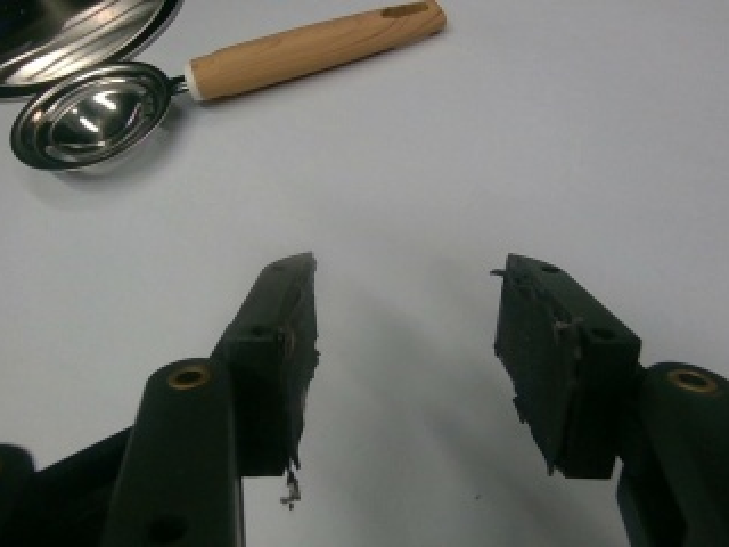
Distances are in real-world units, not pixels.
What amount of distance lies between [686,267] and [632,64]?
102 mm

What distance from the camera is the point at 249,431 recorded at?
3.00 inches

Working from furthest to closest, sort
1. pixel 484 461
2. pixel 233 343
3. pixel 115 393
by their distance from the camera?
pixel 115 393 → pixel 484 461 → pixel 233 343

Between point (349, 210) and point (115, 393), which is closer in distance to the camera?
point (115, 393)

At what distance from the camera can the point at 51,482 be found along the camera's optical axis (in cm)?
6.1

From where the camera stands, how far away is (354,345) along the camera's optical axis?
16.5 centimetres

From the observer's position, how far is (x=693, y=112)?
0.647ft

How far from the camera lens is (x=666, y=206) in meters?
0.177

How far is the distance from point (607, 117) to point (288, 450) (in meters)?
0.189

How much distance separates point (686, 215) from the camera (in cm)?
17.4

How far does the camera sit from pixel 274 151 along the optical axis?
212 mm

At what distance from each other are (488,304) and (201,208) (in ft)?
0.393

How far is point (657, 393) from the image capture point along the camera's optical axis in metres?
0.067

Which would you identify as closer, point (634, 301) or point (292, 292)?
point (292, 292)

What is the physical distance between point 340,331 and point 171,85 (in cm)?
14.5

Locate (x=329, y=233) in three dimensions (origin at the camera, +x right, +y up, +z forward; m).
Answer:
(-0.013, 0.015, 0.188)

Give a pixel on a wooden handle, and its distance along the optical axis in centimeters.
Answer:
[315,51], 22.3 centimeters

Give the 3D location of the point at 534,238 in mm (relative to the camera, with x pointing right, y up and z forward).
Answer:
(60, 13, 177)
